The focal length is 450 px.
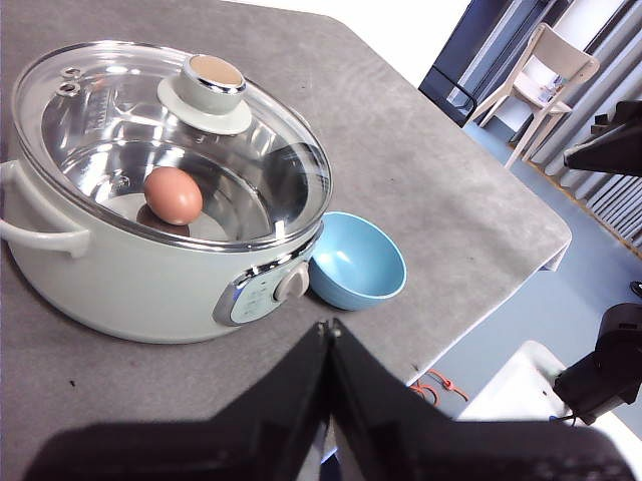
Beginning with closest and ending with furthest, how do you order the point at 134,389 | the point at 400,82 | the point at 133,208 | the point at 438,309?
1. the point at 134,389
2. the point at 133,208
3. the point at 438,309
4. the point at 400,82

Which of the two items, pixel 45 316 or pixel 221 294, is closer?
pixel 221 294

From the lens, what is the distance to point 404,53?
1.505 m

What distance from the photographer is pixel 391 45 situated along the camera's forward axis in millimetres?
1424

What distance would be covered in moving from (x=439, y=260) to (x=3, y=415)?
50.6 cm

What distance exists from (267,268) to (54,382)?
0.563 feet

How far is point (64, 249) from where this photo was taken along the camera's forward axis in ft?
0.895

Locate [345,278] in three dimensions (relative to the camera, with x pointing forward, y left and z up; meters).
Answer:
(0.512, -0.019, -0.042)

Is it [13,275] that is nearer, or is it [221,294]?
[221,294]

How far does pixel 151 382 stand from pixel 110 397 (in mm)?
30

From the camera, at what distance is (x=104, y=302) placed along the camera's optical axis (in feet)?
1.019

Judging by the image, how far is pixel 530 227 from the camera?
0.822 m

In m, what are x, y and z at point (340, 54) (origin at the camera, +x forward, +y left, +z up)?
(0.996, -0.026, 0.408)

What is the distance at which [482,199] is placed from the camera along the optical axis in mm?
818

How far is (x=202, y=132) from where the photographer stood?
0.328 m

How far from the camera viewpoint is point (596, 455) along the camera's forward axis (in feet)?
0.170

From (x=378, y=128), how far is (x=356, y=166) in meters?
0.157

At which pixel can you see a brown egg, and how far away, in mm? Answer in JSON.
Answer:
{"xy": [173, 195], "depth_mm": 382}
